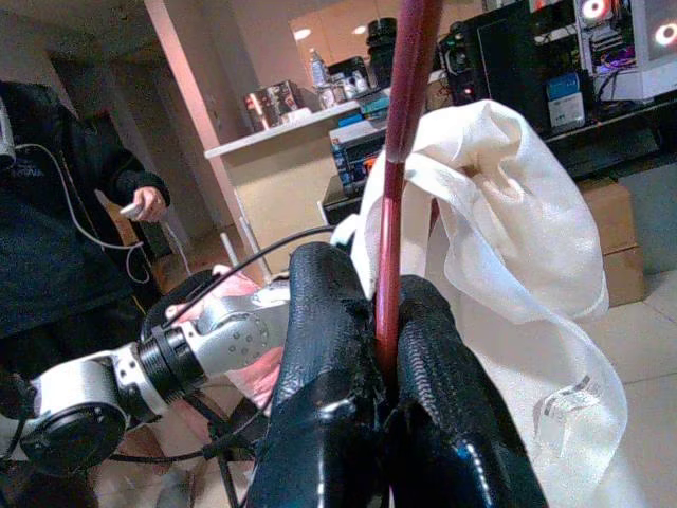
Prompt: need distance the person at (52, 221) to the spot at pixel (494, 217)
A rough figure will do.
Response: Just about 108 centimeters.

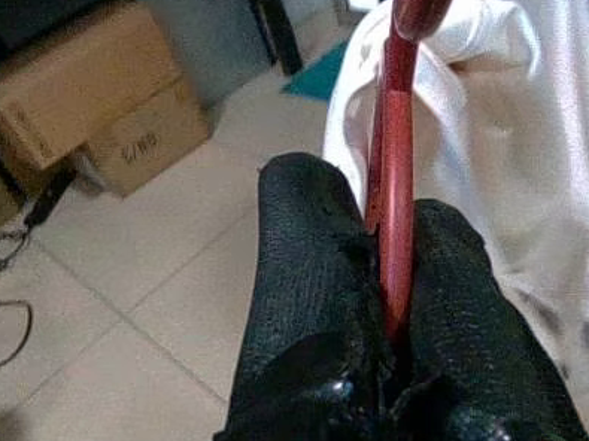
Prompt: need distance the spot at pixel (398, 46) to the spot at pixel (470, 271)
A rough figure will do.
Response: Just about 3 centimeters.

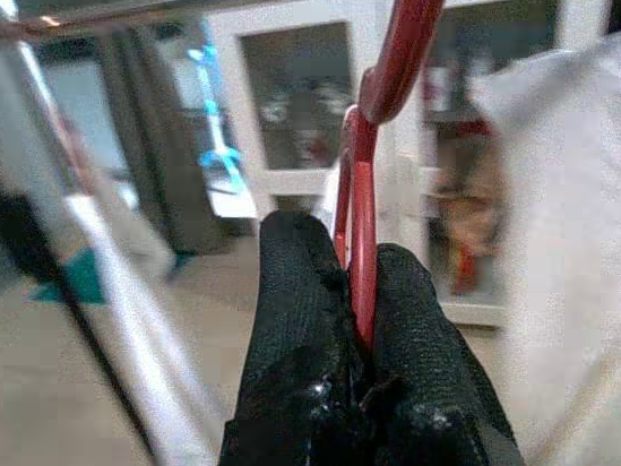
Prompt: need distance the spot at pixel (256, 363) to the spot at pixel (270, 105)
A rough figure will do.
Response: Just about 99 centimeters.

